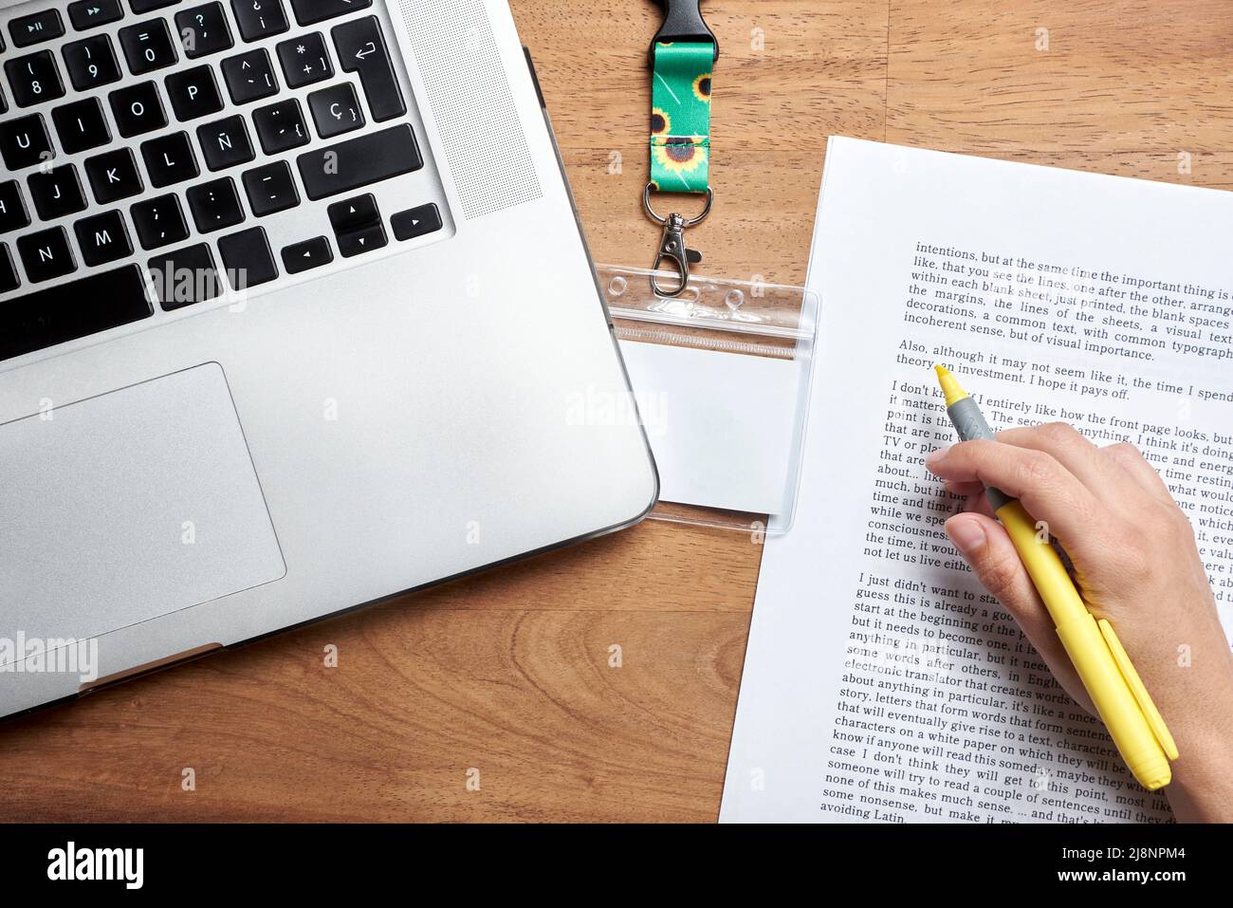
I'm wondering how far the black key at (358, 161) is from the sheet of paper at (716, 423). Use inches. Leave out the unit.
5.8
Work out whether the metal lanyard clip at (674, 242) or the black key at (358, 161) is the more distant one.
metal lanyard clip
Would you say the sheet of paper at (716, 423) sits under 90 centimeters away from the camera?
yep
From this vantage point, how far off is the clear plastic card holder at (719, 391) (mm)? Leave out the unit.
381
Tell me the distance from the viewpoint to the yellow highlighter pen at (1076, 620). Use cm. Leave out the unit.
34.9
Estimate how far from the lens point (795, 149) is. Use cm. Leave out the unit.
38.1
